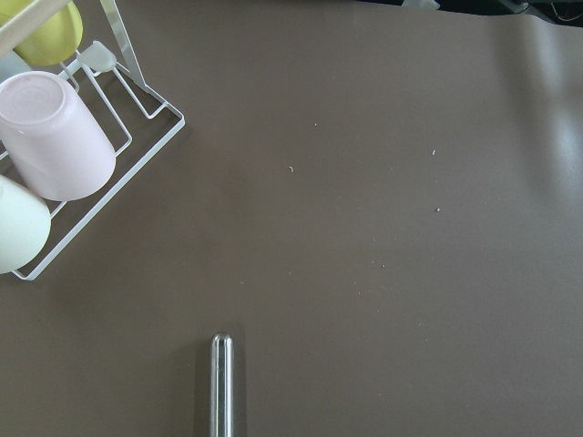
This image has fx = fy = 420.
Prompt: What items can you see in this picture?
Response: Pastel cups, a white wire rack, a metal rod

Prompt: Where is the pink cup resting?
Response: On the white wire rack

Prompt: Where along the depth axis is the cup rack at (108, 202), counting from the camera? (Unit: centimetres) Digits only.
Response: 44.0

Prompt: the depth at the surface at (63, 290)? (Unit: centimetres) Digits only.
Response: 41.4

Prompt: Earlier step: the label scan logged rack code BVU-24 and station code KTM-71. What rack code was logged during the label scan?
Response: The rack code logged was BVU-24.

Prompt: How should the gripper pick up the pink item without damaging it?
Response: Grip its sides gently, without squeezing hard

